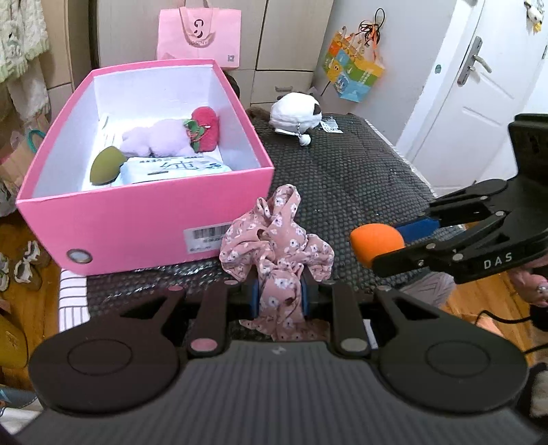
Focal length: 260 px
pixel column 249, row 100 camera range - 118.9 centimetres
pixel column 189, row 20 camera depth - 69.3 centimetres
more distant of pixel column 277, row 17 / pixel column 289, row 277 - pixel column 277, row 17
camera depth of pixel column 377, row 98 - 89.1 centimetres
pixel column 456, row 54 z distance from camera - 58.7 centimetres
